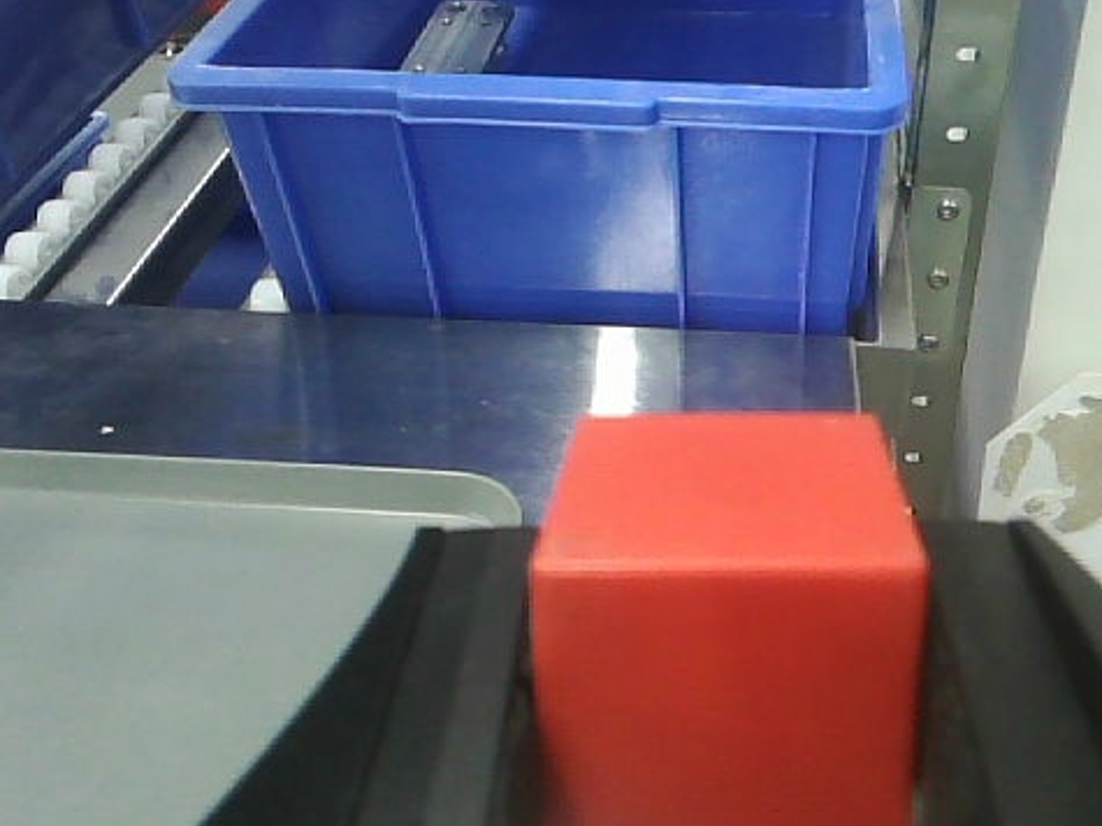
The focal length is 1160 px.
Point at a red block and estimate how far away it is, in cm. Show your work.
Location: (731, 560)
Edge pixels: (534, 649), (919, 649)
Apparent size = 919 - 534 = 385 px
Real size ≈ 3.1 cm
Depth = focal length × real size / apparent size = 1160 × 3.1 / 385 = 9.3 cm
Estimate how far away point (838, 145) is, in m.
0.546
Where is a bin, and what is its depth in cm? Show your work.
Location: (648, 154)
Edge pixels: (192, 42), (904, 72)
Apparent size = √((904 - 192)² + (72 - 42)²) = 713 px
Real size ≈ 34.4 cm
Depth = focal length × real size / apparent size = 1160 × 34.4 / 713 = 56.0 cm
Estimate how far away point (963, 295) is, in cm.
74.0
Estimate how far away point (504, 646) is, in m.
0.092
